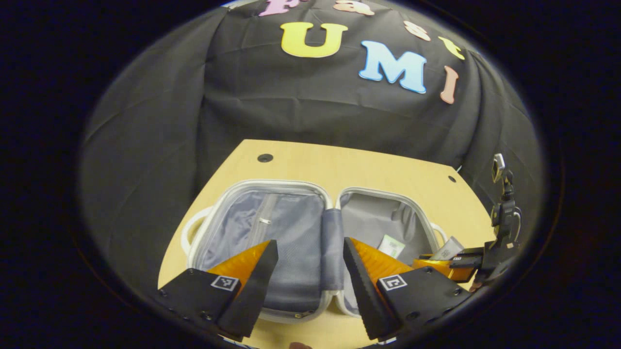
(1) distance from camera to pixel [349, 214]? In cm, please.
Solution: about 36.5cm
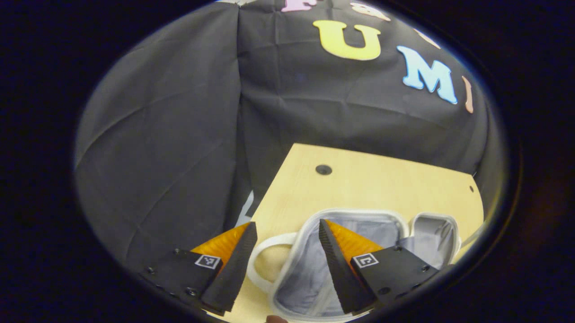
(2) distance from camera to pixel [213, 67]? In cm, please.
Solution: about 50.1cm
